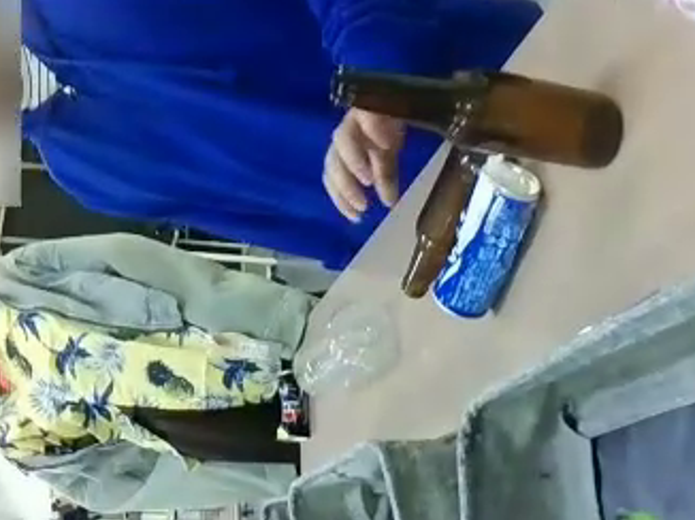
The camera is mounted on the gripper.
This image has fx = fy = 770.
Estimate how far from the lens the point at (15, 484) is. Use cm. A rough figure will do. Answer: around 551 centimeters
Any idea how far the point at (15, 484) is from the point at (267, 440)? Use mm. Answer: around 4998 millimeters
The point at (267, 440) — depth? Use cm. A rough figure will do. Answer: around 140 centimeters
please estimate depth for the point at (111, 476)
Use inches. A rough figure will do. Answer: around 58 inches
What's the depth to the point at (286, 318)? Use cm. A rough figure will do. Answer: around 130 centimeters
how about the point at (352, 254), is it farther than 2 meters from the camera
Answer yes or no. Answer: no
